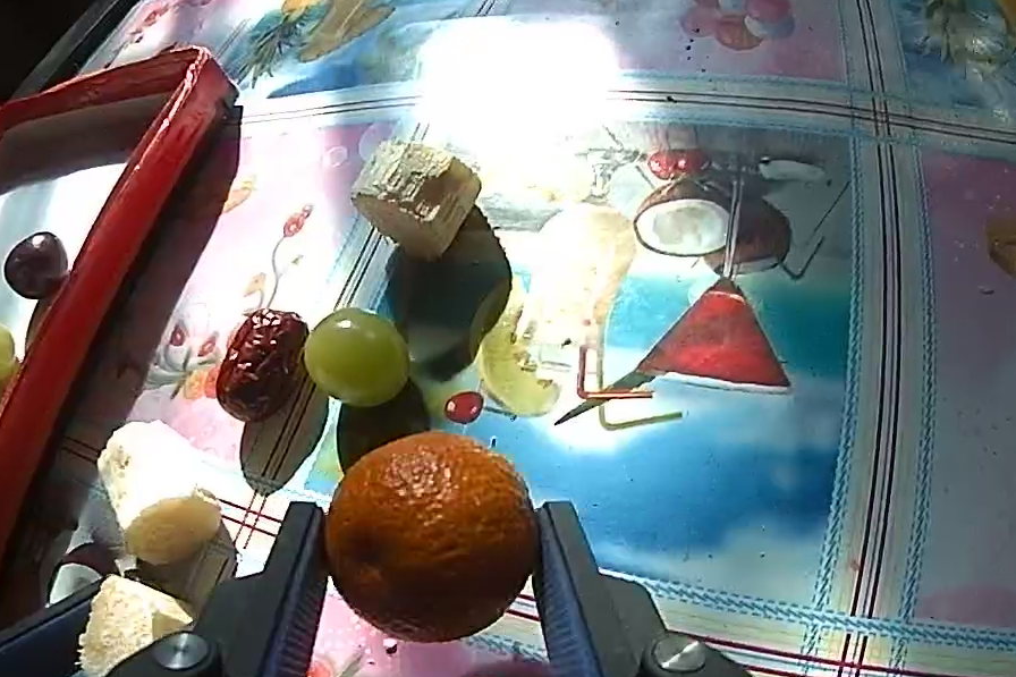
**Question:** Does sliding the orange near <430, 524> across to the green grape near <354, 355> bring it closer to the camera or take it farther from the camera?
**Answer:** Farther

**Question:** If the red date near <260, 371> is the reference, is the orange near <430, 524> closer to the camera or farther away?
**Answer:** Closer

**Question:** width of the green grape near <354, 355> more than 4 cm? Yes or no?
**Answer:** No

